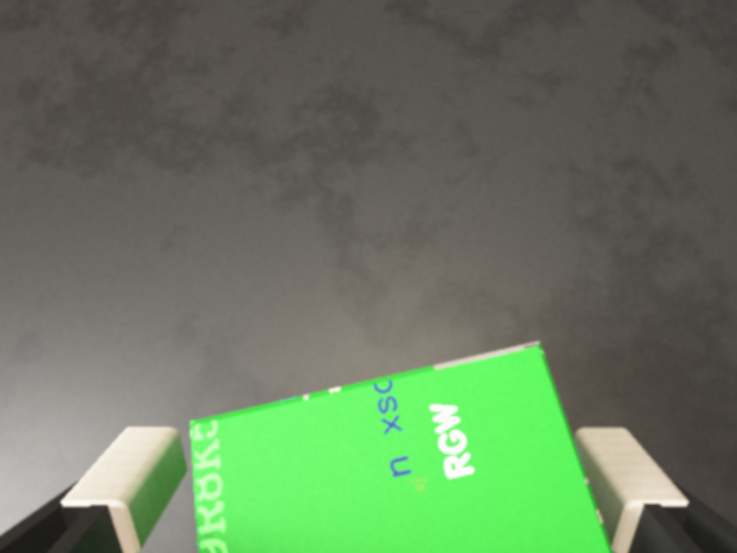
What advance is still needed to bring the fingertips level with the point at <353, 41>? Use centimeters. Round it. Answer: 10 centimeters
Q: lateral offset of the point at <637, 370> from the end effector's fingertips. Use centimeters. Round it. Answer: 7 centimeters to the right
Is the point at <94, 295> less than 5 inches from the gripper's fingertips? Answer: yes
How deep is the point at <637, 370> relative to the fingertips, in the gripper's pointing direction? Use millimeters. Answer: 26 millimeters
